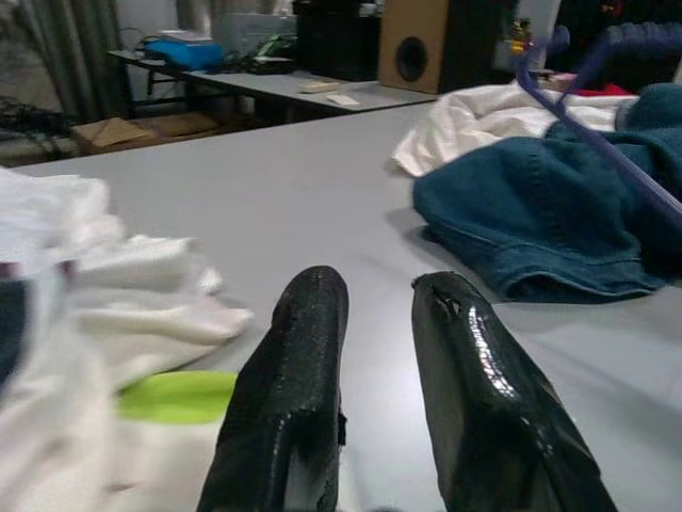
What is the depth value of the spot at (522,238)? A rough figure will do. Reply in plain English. The z-distance from the camera to the spot at (522,238) is 14 inches.
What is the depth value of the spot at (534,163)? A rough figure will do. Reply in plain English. The z-distance from the camera to the spot at (534,163) is 14 inches.
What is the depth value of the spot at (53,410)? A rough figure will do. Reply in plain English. The z-distance from the camera to the spot at (53,410) is 6 inches.
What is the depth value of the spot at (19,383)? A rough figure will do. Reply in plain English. The z-distance from the camera to the spot at (19,383) is 6 inches.
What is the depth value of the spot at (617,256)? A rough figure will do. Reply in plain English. The z-distance from the camera to the spot at (617,256) is 13 inches.
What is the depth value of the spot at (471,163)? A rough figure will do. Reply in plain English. The z-distance from the camera to the spot at (471,163) is 15 inches.
